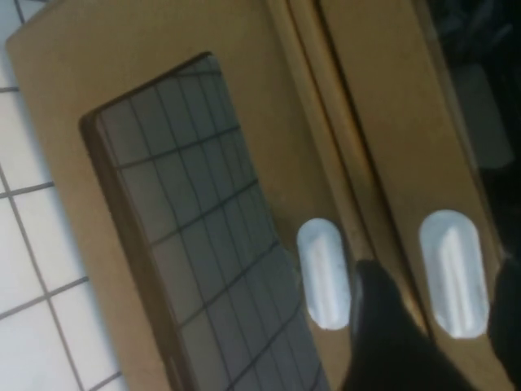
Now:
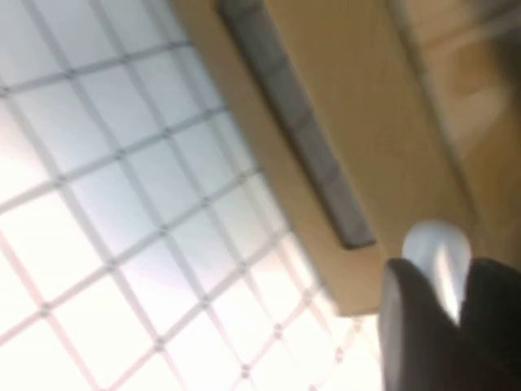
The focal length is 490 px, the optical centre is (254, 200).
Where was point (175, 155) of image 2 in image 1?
out of view
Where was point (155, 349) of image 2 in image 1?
out of view
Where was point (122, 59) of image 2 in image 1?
out of view
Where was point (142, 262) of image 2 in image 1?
out of view
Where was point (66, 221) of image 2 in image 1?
out of view
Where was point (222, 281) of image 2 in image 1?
out of view
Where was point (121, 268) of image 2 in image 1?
out of view
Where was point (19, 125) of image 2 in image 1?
out of view
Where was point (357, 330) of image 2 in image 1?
out of view
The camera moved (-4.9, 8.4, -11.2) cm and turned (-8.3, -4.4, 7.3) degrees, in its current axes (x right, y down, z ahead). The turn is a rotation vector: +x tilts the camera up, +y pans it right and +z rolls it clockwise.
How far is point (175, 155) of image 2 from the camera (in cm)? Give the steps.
Match in image 1: out of view, so can't triangulate
Depth ~ 31.3 cm
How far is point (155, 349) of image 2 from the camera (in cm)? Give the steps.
Match in image 1: out of view, so can't triangulate
Depth ~ 26.2 cm
